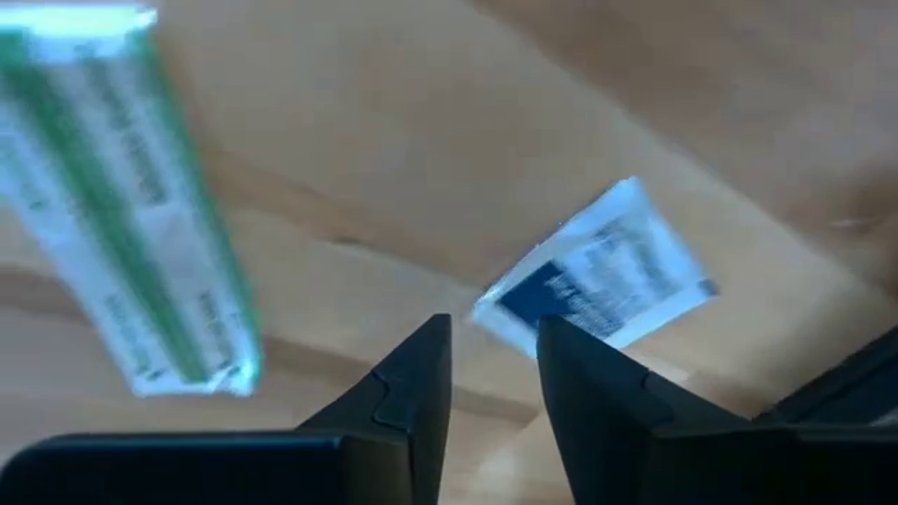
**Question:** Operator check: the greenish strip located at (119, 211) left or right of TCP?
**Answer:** Left.

